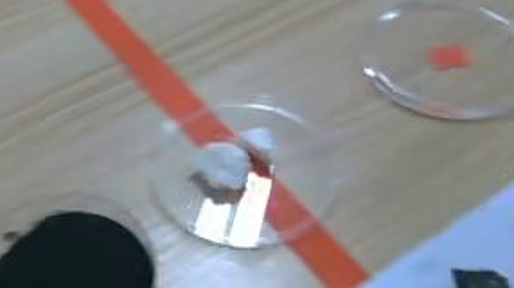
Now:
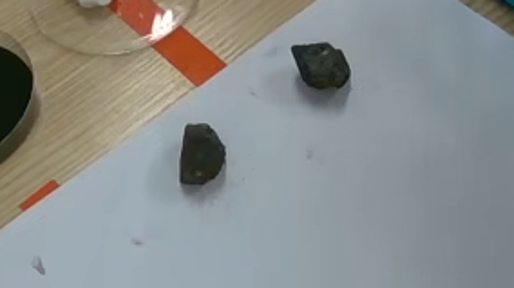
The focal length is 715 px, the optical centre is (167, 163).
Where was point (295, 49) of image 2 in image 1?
[457, 274]
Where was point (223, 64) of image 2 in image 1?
[367, 274]
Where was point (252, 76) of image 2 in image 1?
out of view
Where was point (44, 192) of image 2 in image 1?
out of view
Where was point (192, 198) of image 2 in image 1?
out of view
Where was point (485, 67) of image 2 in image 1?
out of view
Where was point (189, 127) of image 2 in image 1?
out of view
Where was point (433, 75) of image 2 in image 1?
out of view
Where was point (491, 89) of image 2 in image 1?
out of view
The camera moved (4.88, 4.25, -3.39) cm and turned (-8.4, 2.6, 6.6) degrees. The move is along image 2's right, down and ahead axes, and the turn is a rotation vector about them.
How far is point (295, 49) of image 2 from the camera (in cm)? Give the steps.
In image 1: (457, 274)
Lens distortion: small
Corrected for the turn = (457, 274) rotated by (8.4, -2.6, -6.6) degrees = (422, 136)
Disparity in x = 422 − 295 = 127 px
Pixels from centre = 422 − 167 = 255 px
Depth = (focal length × move right − pixels from centre × move ahead) / disparity = (715 × 4.88 − 255 × (-3.39)) / 127 = (3489.2 − (-864.45)) / 127 = 4353.65 / 127 = 34.3 cm
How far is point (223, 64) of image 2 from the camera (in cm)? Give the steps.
In image 1: (367, 274)
Lens distortion: small
Corrected for the turn = (367, 274) rotated by (8.4, -2.6, -6.6) degrees = (336, 147)
Disparity in x = 336 − 223 = 113 px
Pixels from centre = 336 − 167 = 169 px
Depth = (focal length × move right − pixels from centre × move ahead) / disparity = (715 × 4.88 − 169 × (-3.39)) / 113 = (3489.2 − (-572.91)) / 113 = 4062.11 / 113 = 35.9 cm
